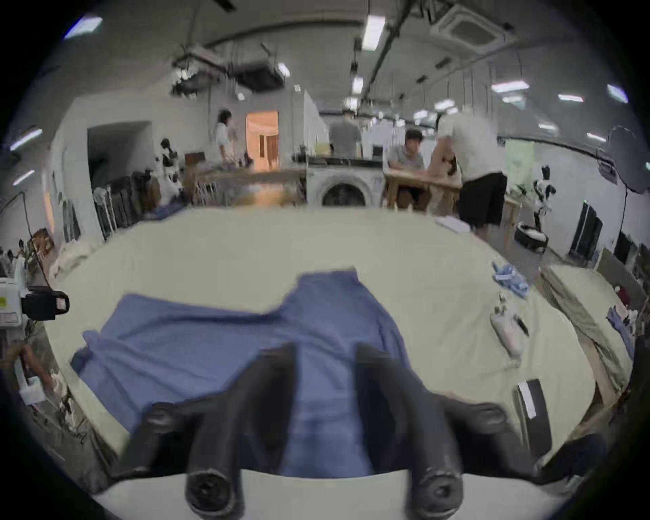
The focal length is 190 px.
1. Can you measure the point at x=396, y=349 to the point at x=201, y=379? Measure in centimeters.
30.5 centimeters
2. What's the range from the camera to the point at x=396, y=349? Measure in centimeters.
27.3 centimeters
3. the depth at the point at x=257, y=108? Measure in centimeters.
472.6 centimeters
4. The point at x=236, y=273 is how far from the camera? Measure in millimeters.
454 millimeters
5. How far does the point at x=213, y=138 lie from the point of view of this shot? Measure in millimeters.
4531 millimeters
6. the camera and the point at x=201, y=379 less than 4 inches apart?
no
